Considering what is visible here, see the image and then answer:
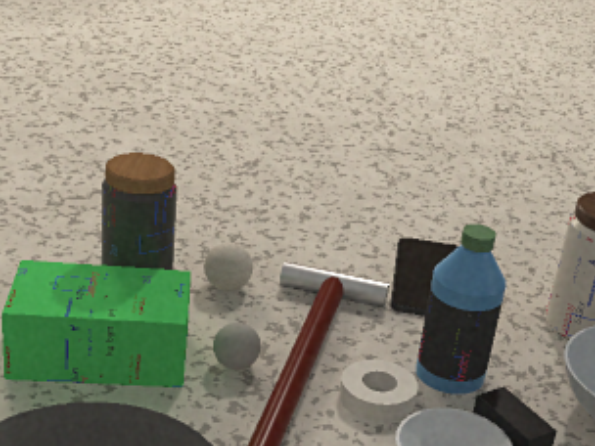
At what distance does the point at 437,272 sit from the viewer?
0.971 meters

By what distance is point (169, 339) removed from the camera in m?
0.943

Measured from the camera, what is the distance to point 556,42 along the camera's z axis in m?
2.059

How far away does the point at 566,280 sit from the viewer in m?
1.078

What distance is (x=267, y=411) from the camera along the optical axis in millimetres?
908

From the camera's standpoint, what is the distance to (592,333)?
1020mm

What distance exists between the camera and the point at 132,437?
2.903 feet
